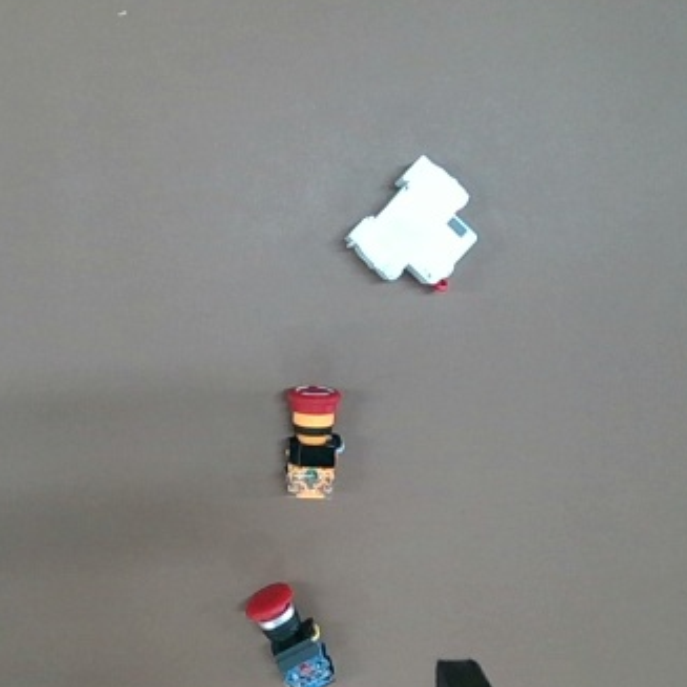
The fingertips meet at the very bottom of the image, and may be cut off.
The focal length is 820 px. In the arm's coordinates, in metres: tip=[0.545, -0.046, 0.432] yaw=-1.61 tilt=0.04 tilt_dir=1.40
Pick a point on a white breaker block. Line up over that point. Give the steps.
White breaker block: pixel (410, 225)
Going straight down, the gripper lands at: (256, 398)
Offset right in the image ≈ 0.104 m
Offset up in the image ≈ 0.119 m
Image right, in the arm's axes = (cos(yaw), sin(yaw)) = (cos(-1.61), sin(-1.61)) = (-0.039, -0.999)
Image up, in the arm's axes = (-sin(yaw), cos(yaw)) = (0.999, -0.039)
Move = offset right * image right + offset up * image up = 0.104 * (-0.039, -0.999) + 0.119 * (0.999, -0.039) = (0.115, -0.109) m
Target = tip + move = (0.545, -0.046) + (0.115, -0.109) = (0.660, -0.155) m
Length of the move = sqrt(0.115^2 + (-0.109)^2) = 0.158 m
Already lined up (within 0.02 m)? 0.158 >= 0.02, so no
